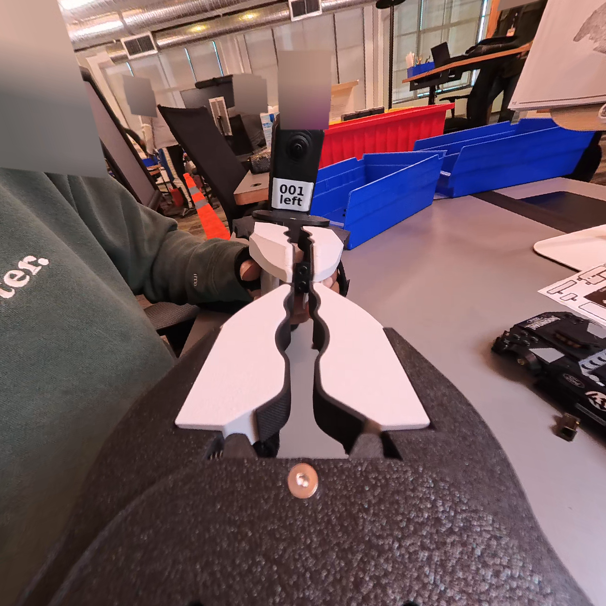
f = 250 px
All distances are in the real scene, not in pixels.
Distance between the spot at pixel (50, 405) and the spot at pixel (290, 310) please
No need to be exact. Write numbers in words.
=> Seventeen centimetres.
Looking at this photo, what's the depth of the spot at pixel (290, 310)? No need to be exact. Write numbers in words.
=> Twelve centimetres.
Distance of the spot at pixel (243, 163) from the lens? No need to be exact. Write numbers in words.
=> One hundred ninety-four centimetres.
Depth of the spot at pixel (554, 351) minus depth of the spot at pixel (24, 391)? No need to be exact. Write numbers in words.
=> Four centimetres.
closer to camera: the spot at pixel (50, 405) or the spot at pixel (553, 271)?
=> The spot at pixel (50, 405).
The spot at pixel (490, 310) closer than 10 centimetres to the lens?
=> Nope.
Measure the straight-line distance from the spot at pixel (24, 391) to the spot at pixel (554, 351). No need to be exact. Write numbers in words.
=> Thirty-six centimetres.
